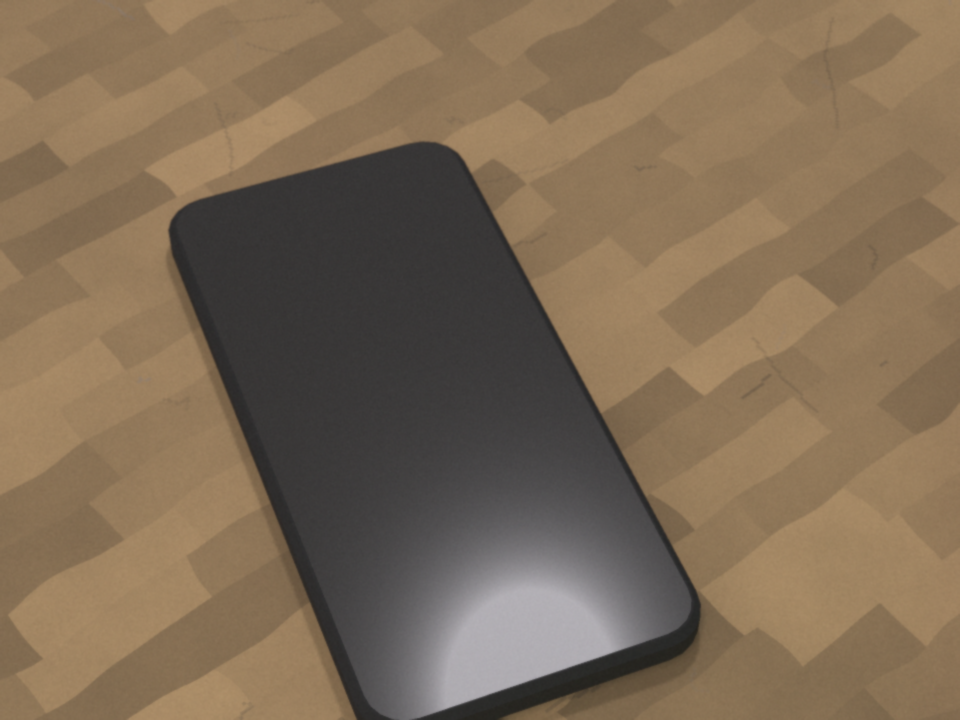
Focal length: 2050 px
[request] Find the depth of the phone at (428,441). Tell me briefly.
[reply] Roughly 16.6 inches.
[request] please estimate depth for point (271,168)
Answer in a sentence.
[reply] That's 19.1 inches.
[request] Check if point (277,575) is closer to camera than point (954,17). (Y/N)
[reply] Y
[request] Guess how far point (401,429) is from the lens. Tell me briefly.
[reply] 16.7 inches or so.
[request] In this picture, how far from the camera is point (282,178)? Answer in a sentence.
[reply] It's about 18.5 inches away.
